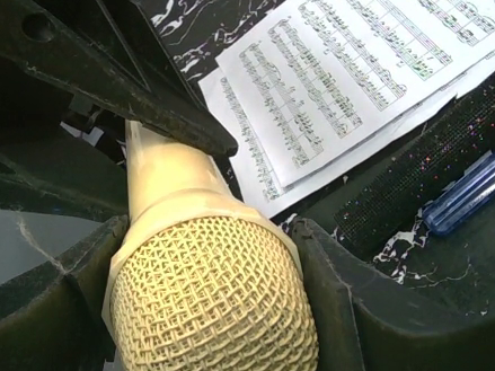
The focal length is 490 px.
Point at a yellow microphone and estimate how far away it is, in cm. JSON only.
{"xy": [205, 311], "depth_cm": 9.4}
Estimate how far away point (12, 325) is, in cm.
6.9
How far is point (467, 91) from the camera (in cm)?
37.9
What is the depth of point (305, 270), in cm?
12.2
